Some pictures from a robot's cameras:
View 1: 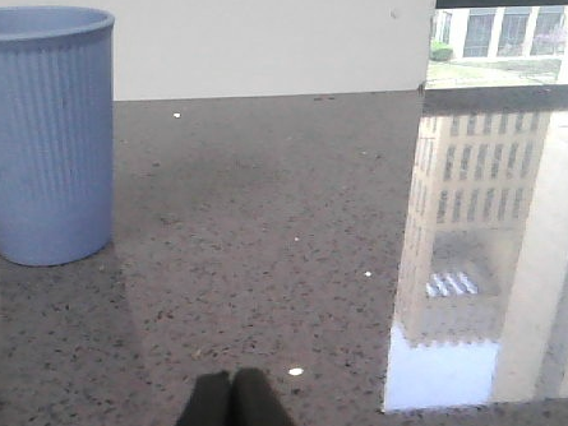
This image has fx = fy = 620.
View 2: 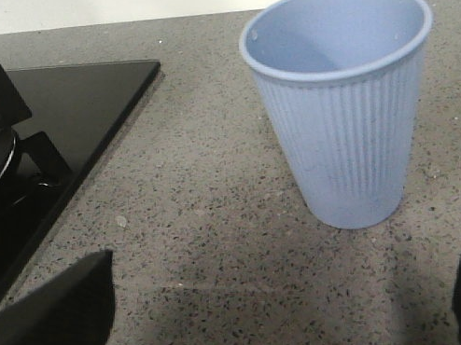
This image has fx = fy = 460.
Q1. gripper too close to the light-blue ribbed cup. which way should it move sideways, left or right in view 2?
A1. left

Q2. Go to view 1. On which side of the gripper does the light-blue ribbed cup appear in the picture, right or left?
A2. left

